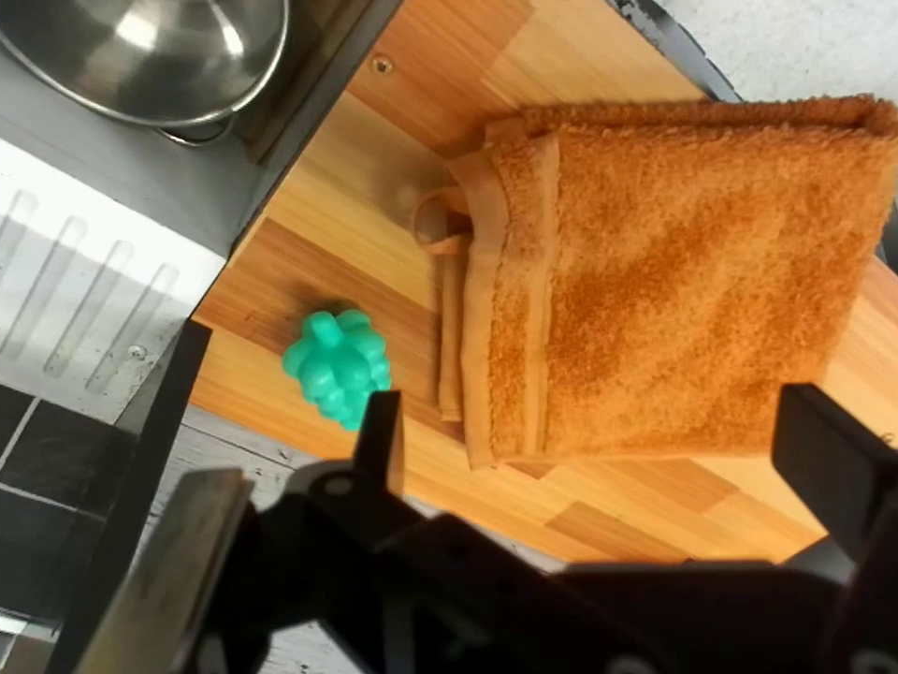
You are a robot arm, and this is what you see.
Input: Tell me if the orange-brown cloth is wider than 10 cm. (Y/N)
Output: Y.
